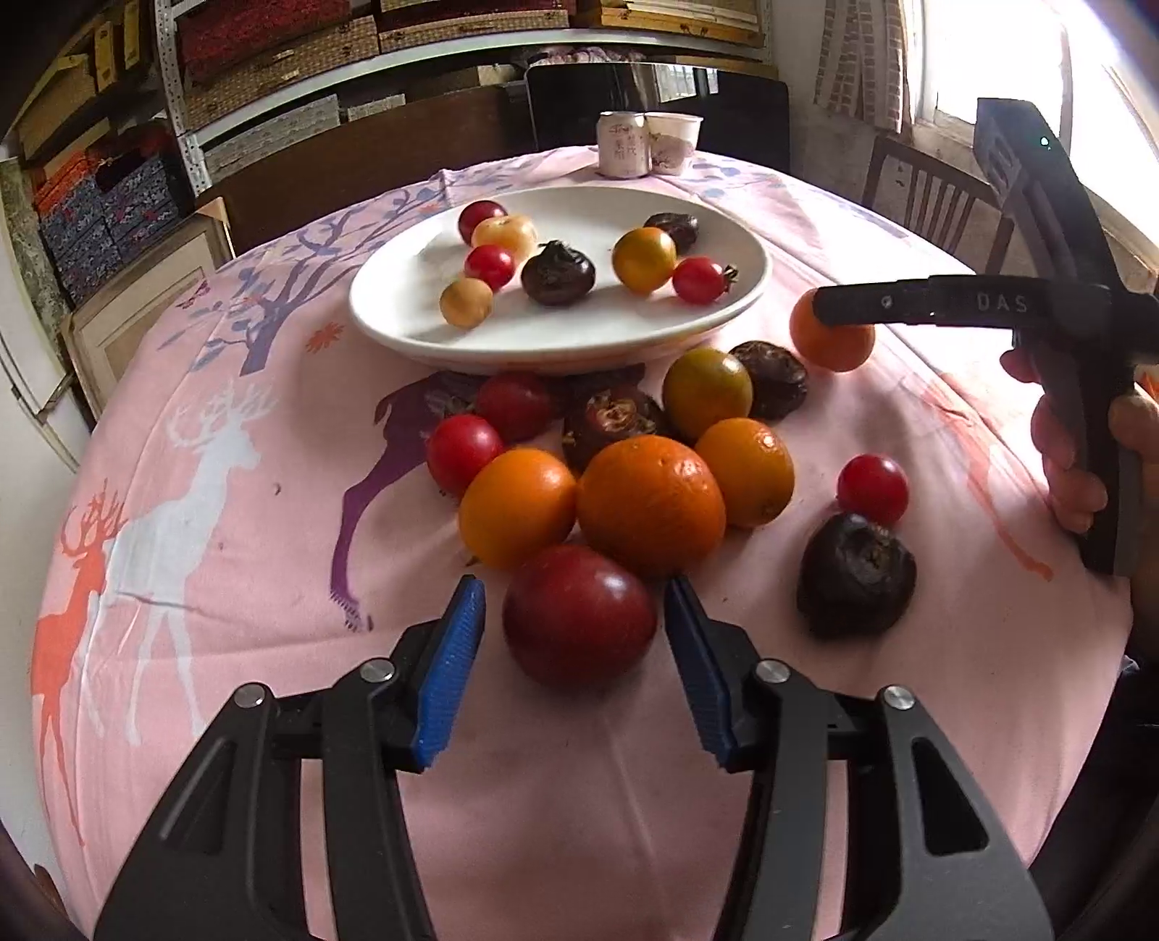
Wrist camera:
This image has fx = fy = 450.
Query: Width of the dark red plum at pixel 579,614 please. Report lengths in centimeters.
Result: I'd put it at 3.9 cm.
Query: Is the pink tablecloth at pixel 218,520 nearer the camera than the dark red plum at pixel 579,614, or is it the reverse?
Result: Looks like the dark red plum.
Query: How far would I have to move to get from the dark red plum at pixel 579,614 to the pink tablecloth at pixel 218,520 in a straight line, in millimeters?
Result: I get 189 mm.
